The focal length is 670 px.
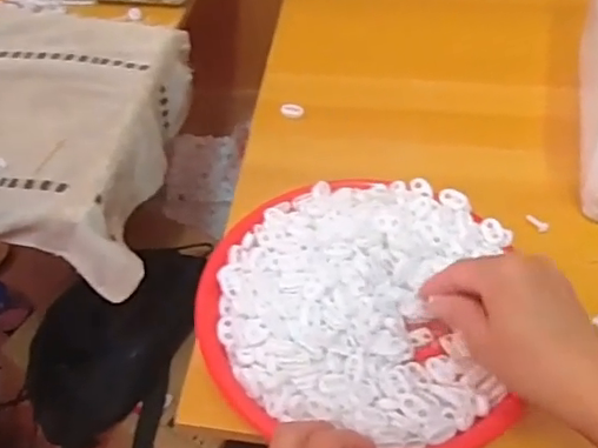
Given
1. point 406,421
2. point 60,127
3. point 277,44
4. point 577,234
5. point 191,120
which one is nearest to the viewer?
point 406,421

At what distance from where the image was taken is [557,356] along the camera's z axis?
0.38 meters

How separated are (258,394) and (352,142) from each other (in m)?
0.28

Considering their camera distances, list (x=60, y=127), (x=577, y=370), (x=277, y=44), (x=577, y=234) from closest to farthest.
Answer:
(x=577, y=370) < (x=577, y=234) < (x=60, y=127) < (x=277, y=44)

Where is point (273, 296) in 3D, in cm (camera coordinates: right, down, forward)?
(-1.9, 5.3, 48.5)

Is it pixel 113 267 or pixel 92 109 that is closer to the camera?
pixel 113 267

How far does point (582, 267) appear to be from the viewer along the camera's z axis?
55.0 cm

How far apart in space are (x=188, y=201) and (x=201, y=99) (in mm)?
205

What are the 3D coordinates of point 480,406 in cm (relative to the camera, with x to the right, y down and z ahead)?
(11.7, 11.8, 44.8)

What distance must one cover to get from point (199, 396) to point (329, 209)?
17.2 centimetres

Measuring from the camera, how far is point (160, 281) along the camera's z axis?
780 millimetres

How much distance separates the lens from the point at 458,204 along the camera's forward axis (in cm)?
53.3

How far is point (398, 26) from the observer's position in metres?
0.76

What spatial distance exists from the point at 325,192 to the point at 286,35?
0.28m

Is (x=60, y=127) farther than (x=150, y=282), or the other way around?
(x=150, y=282)

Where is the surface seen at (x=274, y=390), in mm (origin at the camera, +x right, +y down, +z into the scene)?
(-17, 109, 440)

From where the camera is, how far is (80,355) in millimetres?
751

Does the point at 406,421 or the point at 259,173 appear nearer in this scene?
the point at 406,421

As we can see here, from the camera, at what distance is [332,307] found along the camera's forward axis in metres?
0.48

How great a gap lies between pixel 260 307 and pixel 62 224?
0.21 metres

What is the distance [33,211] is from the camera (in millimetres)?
582

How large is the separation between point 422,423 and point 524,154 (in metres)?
0.29

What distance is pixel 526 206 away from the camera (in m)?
0.58
